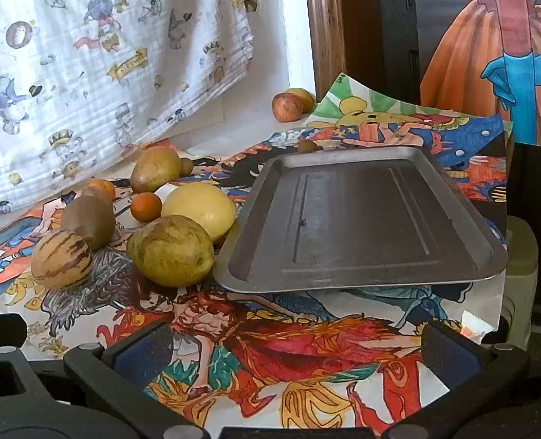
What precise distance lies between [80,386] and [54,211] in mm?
453

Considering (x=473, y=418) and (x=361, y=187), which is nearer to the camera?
(x=473, y=418)

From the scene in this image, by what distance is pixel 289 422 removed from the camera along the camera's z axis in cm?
16.0

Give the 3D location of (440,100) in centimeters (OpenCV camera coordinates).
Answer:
(41.9, -30.1, 86.3)

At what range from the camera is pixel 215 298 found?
0.260 metres

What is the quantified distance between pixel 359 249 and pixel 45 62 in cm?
42.5

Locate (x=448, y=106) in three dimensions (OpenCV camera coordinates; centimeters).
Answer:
(43.7, -28.5, 85.5)

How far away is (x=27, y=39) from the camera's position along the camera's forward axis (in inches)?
14.25

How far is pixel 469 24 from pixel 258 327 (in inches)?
34.05

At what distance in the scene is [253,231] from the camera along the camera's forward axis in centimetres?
32.6

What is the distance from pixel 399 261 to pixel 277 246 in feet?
0.327

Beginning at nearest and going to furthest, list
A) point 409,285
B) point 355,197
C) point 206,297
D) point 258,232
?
point 409,285 < point 206,297 < point 258,232 < point 355,197

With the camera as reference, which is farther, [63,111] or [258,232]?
[63,111]

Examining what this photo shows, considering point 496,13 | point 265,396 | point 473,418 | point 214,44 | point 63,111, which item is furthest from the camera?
point 496,13

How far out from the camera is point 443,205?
33.2 centimetres

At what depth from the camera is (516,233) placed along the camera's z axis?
73.8cm

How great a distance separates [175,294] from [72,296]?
0.287 feet

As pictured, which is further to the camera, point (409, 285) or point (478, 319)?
point (409, 285)

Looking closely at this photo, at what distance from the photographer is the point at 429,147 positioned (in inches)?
18.26

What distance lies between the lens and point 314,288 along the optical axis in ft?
0.799

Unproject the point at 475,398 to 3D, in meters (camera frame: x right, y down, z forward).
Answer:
(0.039, 0.034, 0.060)

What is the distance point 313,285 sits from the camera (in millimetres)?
248

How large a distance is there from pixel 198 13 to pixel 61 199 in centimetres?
37.3
